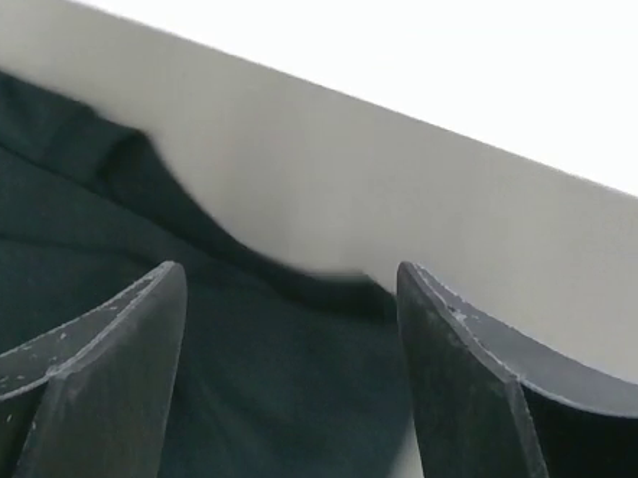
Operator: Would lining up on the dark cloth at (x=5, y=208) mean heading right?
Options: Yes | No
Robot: No
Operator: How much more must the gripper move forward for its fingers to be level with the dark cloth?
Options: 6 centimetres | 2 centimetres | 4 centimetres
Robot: 6 centimetres
